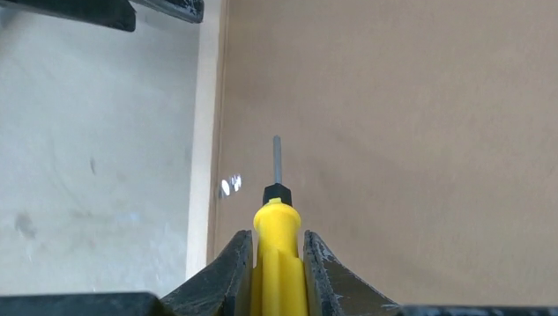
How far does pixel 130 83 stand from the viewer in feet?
0.995

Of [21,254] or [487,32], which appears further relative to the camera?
[21,254]

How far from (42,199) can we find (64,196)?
0.068 ft

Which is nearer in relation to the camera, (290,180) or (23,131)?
(290,180)

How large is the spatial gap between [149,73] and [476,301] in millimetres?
280

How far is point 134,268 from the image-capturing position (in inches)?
11.30

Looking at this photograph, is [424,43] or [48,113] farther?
[48,113]

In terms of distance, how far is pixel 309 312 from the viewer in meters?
0.101

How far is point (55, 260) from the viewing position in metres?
0.301

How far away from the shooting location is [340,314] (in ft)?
0.219

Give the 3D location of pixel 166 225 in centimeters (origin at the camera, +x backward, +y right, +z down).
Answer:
(-28.5, -8.4, 5.1)

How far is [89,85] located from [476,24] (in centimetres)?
28.8

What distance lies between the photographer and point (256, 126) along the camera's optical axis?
270mm

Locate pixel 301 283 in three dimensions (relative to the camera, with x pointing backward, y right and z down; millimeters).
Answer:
(-116, 7, 39)

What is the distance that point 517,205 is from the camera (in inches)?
9.05

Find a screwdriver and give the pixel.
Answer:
(280, 250)

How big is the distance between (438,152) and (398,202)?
0.041 metres

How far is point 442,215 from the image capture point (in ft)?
0.780
